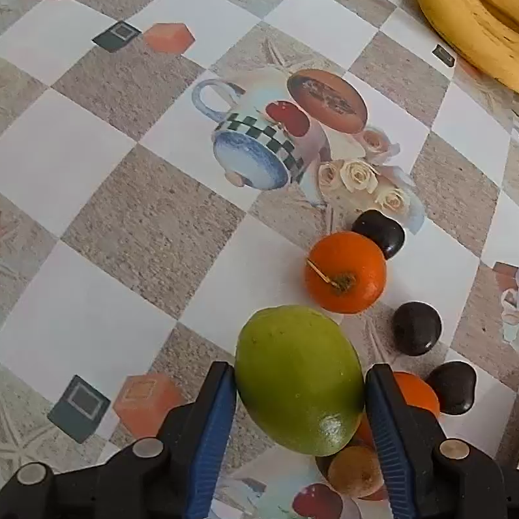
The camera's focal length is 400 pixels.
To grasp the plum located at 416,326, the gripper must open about 0.026 m.
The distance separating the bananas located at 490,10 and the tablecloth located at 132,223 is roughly 0.368 m.
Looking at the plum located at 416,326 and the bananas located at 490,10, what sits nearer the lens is the plum.
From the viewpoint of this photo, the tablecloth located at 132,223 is 0.173 m away.
